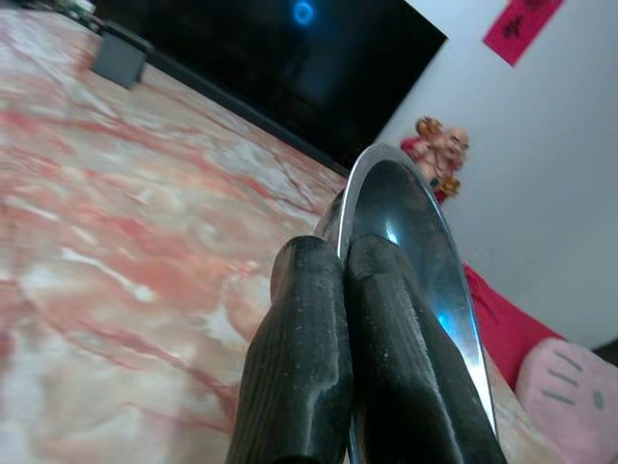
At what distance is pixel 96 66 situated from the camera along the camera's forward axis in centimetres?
60.2

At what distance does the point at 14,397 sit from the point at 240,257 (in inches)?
9.28

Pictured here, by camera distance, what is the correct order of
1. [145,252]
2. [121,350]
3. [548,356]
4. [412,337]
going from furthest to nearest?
[548,356] → [145,252] → [121,350] → [412,337]

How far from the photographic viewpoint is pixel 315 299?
6.5 centimetres

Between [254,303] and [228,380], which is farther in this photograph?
[254,303]

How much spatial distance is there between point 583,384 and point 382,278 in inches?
43.68

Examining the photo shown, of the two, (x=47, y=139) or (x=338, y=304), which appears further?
(x=47, y=139)

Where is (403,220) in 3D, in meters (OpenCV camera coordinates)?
(0.050, -0.006, 0.216)

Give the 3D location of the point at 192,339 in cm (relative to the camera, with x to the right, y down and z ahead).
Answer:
(-8.7, 7.8, 28.1)

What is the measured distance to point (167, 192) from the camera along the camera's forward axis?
432 mm

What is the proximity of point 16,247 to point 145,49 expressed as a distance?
19.12 inches

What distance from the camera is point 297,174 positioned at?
2.522 feet

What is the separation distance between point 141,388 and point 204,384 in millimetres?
41

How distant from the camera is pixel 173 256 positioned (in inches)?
13.68

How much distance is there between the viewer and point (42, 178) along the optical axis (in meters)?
0.33

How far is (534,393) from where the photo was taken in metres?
0.90

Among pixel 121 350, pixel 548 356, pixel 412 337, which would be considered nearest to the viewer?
pixel 412 337

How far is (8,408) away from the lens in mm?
185

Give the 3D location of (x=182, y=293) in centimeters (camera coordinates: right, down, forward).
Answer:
(-10.6, 5.0, 31.6)

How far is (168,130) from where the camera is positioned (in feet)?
1.89

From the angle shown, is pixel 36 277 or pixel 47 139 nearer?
pixel 36 277

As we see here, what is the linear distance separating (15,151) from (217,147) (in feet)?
1.06

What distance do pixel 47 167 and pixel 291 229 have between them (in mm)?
290
